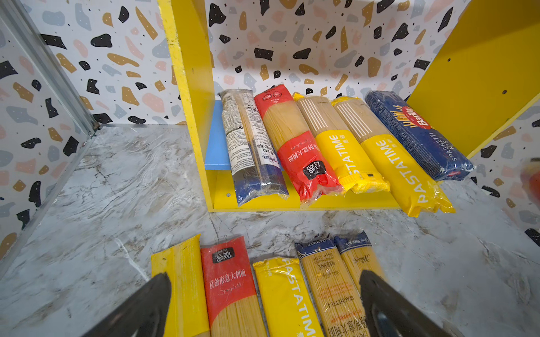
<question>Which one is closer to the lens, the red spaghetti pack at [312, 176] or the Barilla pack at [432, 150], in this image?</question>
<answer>the red spaghetti pack</answer>
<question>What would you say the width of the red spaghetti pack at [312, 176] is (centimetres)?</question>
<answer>6.7 centimetres</answer>
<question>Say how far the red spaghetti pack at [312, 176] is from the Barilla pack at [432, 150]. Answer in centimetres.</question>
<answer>24.5 centimetres</answer>
